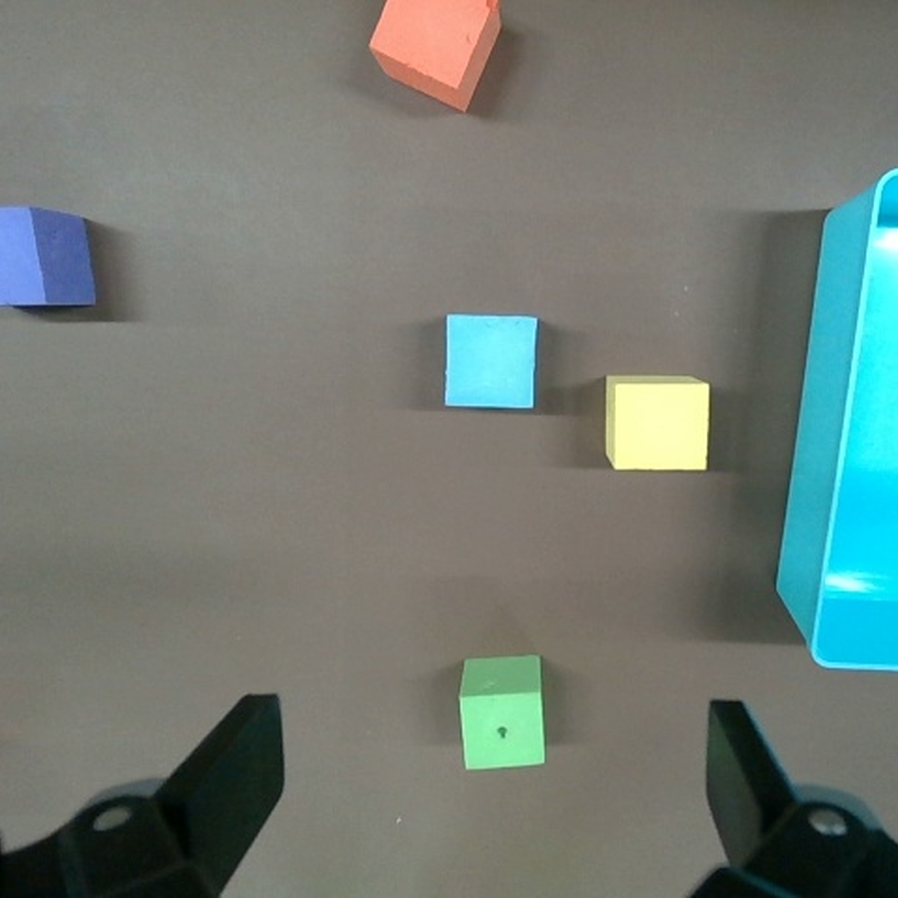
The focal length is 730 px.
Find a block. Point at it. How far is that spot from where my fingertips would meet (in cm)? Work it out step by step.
Where the fingertips would meet: pixel (501, 715), depth ≈ 16.4 cm
Block: pixel (659, 416), depth ≈ 49.2 cm
Ahead = object depth - fingertip depth = 49.2 - 16.4 = 32.8 cm
Right of the fingertips ≈ 8.6 cm
Down from the fingertips ≈ -8.4 cm
Straight-line distance = √(ahead² + right² + down²) = √(32.8² + 8.6² + (-8.4)²) = 34.9 cm
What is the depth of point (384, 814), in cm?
61.1
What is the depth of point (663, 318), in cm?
53.9
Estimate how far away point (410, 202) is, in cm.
51.7
